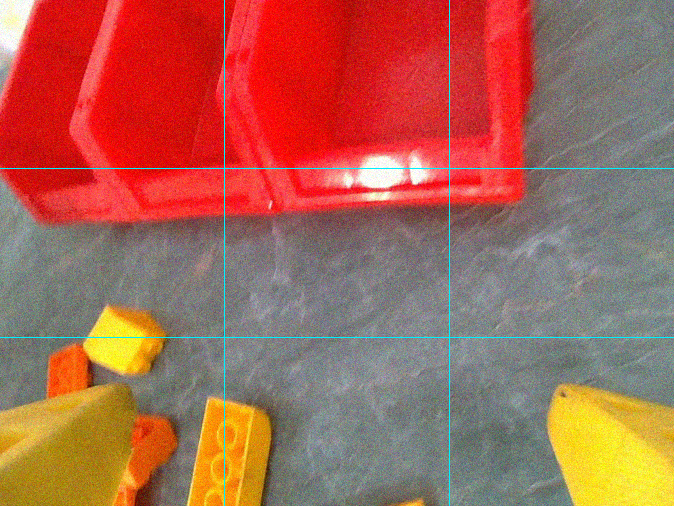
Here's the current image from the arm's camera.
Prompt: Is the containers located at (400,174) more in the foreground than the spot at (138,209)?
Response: yes

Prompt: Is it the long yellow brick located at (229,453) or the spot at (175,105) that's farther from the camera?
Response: the spot at (175,105)

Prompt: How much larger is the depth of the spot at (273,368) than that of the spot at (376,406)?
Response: 3.2 centimetres

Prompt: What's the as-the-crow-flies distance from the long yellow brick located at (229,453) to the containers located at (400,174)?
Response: 16.3 centimetres

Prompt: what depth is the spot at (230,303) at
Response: 25.8 centimetres

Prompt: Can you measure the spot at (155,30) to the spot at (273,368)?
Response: 23.9 centimetres

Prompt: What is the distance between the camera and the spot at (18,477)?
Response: 6.1 centimetres

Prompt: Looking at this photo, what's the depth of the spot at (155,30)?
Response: 27.9 centimetres

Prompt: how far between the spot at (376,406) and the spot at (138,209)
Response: 19.3 centimetres

